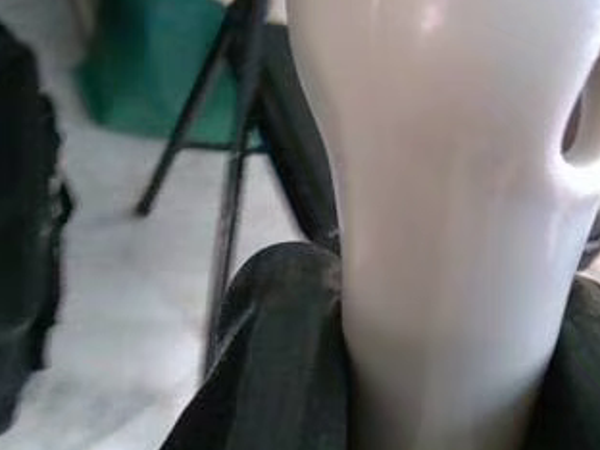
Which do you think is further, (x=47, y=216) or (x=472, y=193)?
(x=47, y=216)

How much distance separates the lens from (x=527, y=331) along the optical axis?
0.067 meters

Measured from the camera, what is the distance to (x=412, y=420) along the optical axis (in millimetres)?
73

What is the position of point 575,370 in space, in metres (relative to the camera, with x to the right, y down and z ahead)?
(0.025, 0.013, 0.068)

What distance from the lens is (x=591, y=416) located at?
63 millimetres

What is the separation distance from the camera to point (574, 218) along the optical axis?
0.062m

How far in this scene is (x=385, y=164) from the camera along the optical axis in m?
0.061

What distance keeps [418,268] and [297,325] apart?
0.014 m

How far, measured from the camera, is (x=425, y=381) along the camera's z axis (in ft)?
0.229

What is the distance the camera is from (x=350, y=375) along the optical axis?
77 millimetres

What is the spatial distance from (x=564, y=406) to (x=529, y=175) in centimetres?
2.3

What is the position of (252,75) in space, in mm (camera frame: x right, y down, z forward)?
(-45, -151, 797)

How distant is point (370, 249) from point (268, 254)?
0.072 feet

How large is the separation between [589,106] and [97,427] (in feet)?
2.991

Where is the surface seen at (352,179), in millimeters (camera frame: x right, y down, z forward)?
(5, -4, 64)

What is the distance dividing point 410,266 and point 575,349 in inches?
0.76

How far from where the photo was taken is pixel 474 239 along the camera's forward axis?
0.061 m

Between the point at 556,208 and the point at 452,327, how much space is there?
0.045ft

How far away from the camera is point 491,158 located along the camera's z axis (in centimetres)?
5.8

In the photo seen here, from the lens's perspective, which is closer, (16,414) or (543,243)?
(543,243)
